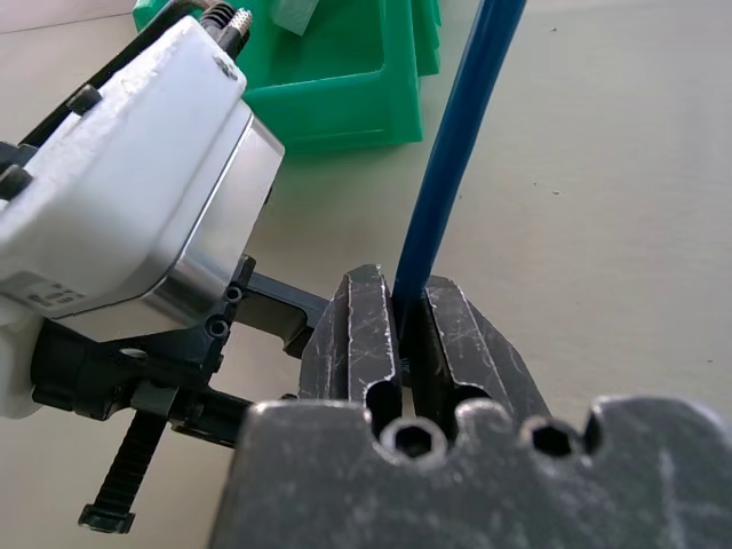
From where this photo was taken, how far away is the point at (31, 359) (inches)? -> 4 inches.
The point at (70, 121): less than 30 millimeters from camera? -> No.
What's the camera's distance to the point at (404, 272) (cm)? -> 8 centimeters.
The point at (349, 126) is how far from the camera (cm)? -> 20 centimeters.
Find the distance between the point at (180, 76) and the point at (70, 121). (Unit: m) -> 0.02 meters.
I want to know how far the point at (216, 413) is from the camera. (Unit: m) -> 0.12 meters.
